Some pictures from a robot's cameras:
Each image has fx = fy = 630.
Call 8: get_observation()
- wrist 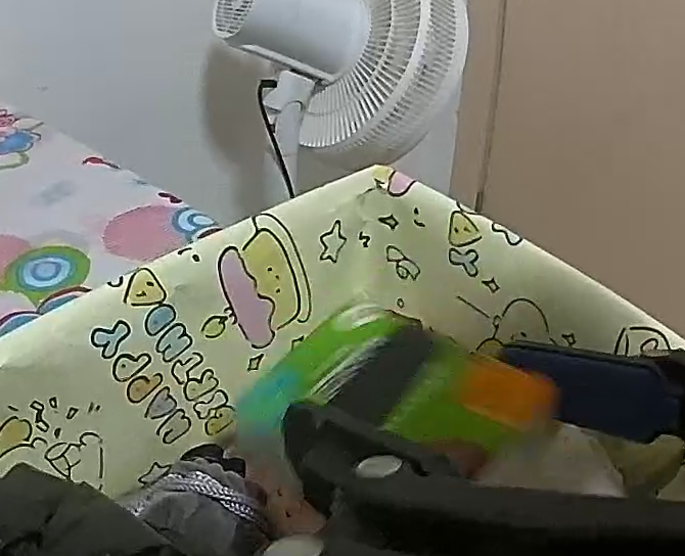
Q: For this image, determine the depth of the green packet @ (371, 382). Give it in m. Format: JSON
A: {"value_m": 0.150}
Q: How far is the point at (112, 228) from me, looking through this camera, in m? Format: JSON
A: {"value_m": 0.359}
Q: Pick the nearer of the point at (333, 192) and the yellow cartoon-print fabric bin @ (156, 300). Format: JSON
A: {"value": "yellow cartoon-print fabric bin @ (156, 300)"}
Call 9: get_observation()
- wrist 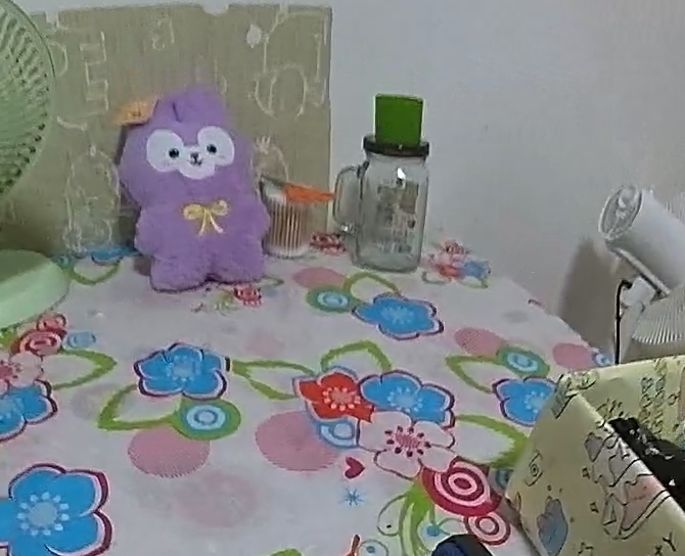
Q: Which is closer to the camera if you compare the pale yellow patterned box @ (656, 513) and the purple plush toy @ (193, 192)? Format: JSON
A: {"value": "pale yellow patterned box"}
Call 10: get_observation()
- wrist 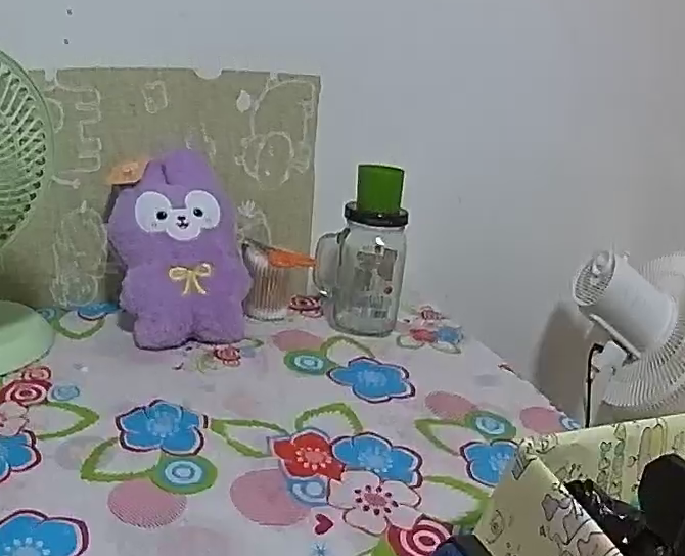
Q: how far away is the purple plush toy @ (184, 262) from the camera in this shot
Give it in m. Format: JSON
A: {"value_m": 0.623}
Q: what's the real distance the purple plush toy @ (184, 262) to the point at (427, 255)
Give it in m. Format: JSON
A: {"value_m": 0.388}
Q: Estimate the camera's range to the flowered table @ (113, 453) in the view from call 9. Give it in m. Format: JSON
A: {"value_m": 0.372}
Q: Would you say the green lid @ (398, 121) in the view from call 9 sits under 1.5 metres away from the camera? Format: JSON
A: {"value": true}
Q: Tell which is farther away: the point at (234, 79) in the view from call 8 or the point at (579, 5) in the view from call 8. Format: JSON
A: {"value": "point at (579, 5) in the view from call 8"}
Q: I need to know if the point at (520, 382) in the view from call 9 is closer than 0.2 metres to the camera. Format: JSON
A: {"value": false}
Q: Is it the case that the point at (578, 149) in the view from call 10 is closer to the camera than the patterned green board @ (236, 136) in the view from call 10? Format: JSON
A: {"value": false}
